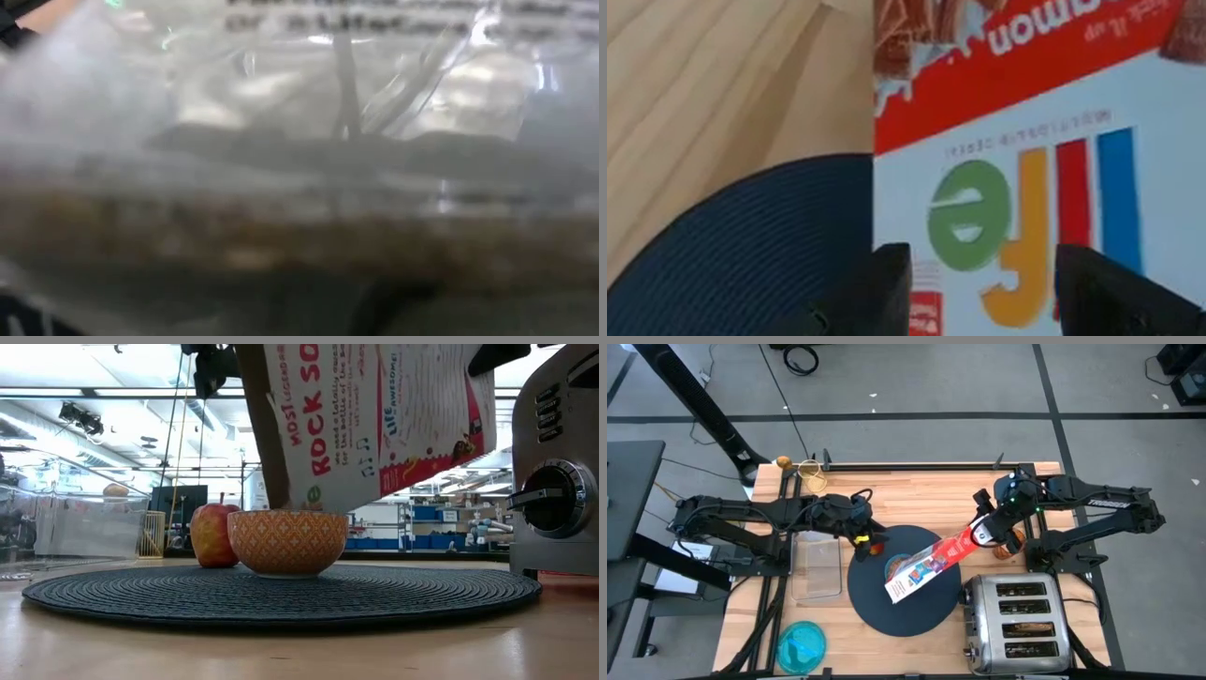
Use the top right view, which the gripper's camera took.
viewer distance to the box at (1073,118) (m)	0.213
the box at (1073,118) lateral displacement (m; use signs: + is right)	0.041
